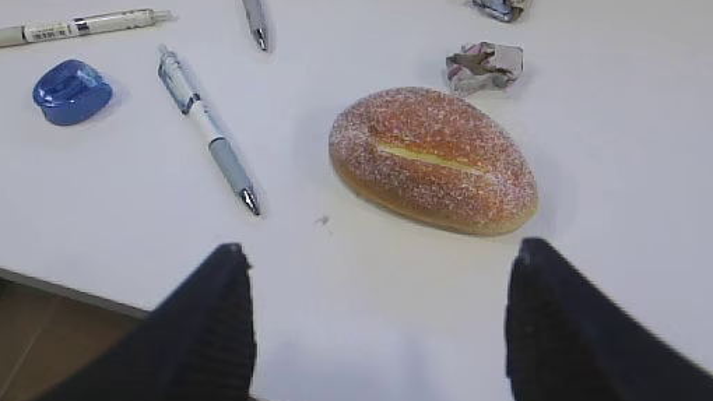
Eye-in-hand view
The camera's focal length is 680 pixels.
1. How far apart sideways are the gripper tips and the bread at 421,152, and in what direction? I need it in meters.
right: 0.027
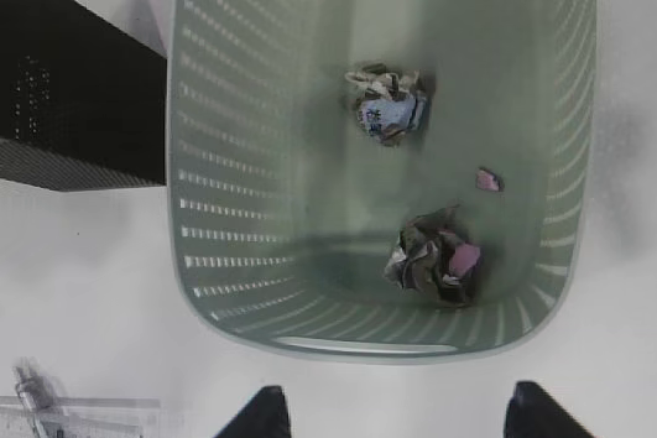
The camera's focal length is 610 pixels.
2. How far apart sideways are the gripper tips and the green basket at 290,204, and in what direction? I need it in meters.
left: 0.048
